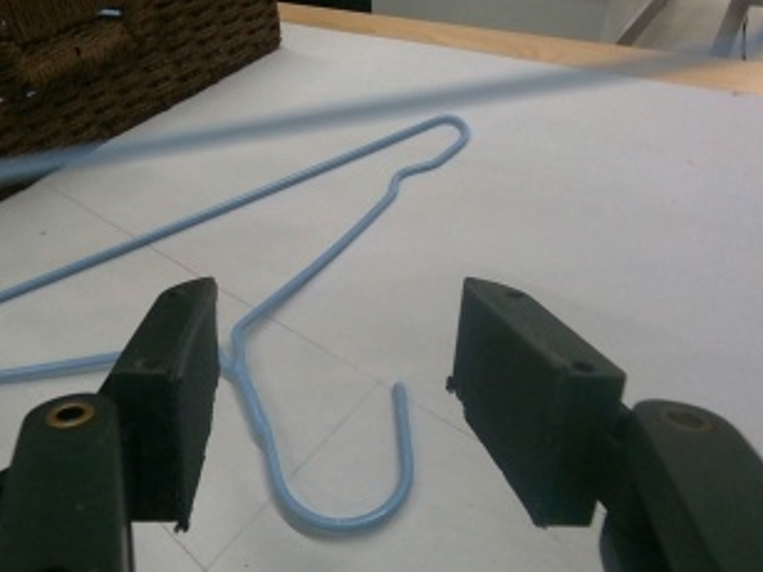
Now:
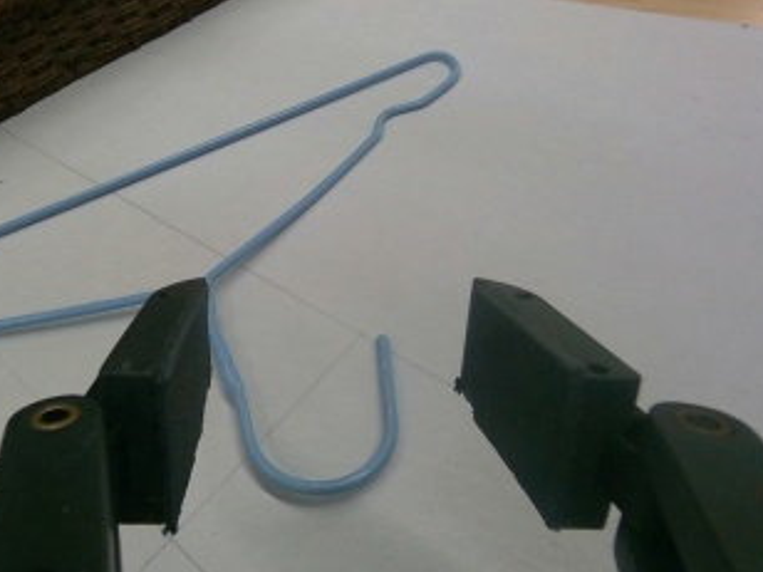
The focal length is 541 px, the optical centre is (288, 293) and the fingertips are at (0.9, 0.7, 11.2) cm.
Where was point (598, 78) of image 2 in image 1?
[598, 140]
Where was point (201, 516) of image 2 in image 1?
[234, 549]
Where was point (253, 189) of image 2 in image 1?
[278, 243]
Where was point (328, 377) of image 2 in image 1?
[349, 421]
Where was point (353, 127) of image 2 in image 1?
[370, 186]
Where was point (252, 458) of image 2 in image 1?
[278, 495]
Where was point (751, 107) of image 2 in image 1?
[744, 170]
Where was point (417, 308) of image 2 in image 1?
[432, 357]
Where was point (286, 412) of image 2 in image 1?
[310, 454]
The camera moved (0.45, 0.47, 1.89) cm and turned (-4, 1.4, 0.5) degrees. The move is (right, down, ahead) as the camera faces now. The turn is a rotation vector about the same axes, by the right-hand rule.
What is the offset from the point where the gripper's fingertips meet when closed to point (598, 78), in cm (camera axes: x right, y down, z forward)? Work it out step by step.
In image 1: (598, 140)
Lens distortion: small, but the parallax is too slight for a reliable depth
Estimated depth ~ 28.6 cm
Right of the camera ~ 16.6 cm
Down from the camera ~ -11.6 cm
Offset = (right, down, depth) - fingertips = (16.6, -11.6, 28.6) - (0.9, 0.7, 11.2) = (15.7, -12.3, 17.4) cm
Would the fingertips close on that exact spot? no
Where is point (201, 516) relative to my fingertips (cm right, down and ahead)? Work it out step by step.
In image 1: (234, 549)
Lens distortion: small
With the camera's turn undone = (234, 549) rotated by (4, -1.4, -0.5) degrees = (224, 505)
Shift in x = 224 - 201 = 23 px
Pixels from centre = 224 - 288 = -64 px
Depth = (focal length * move right - pixels from centre * move ahead) / shift = (541 * 0.45 - (-64) * 1.89) / 23 = (243.45 - (-120.96)) / 23 = 364.41 / 23 = 15.8 cm
Right of the camera = (x - centre x) * depth / focal length = (201 - 288) * 15.8 / 541 = -2.5 cm
Down from the camera = (y - centre y) * depth / focal length = (516 - 293) * 15.8 / 541 = 6.5 cm
Offset = (right, down, depth) - fingertips = (-2.5, 6.5, 15.8) - (0.9, 0.7, 11.2) = (-3.4, 5.8, 4.6) cm
Would the fingertips close on that exact spot? no
